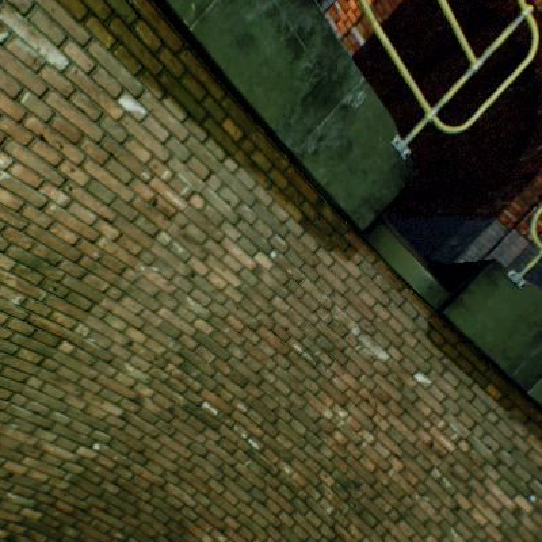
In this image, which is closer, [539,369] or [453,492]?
[539,369]

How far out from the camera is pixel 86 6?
2.62 m

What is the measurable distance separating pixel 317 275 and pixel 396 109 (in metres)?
12.5

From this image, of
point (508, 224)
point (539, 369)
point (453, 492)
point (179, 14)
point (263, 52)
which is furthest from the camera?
point (508, 224)

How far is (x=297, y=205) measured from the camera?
3.52 meters

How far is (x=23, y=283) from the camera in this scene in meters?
3.14

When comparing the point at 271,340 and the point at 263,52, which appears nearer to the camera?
the point at 263,52

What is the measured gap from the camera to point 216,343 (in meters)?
3.69

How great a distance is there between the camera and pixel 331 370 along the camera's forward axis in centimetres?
379

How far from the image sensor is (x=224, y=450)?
152 inches

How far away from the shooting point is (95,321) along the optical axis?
11.2 ft

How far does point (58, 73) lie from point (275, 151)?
1373mm

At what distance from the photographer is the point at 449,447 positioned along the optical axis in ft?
11.9

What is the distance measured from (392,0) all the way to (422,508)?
6.47 m

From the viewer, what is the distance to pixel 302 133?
3.03 metres

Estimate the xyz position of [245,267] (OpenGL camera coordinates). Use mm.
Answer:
(-180, 8, -3572)

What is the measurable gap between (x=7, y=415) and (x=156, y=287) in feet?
4.88

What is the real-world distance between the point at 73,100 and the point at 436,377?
3.38m

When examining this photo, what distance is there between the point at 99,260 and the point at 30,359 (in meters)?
0.92

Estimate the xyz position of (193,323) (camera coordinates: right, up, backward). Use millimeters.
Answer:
(-610, -443, -3607)

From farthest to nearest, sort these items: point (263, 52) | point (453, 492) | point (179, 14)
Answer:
point (453, 492), point (263, 52), point (179, 14)

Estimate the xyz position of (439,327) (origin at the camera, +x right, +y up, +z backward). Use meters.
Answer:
(1.53, -0.51, -3.73)
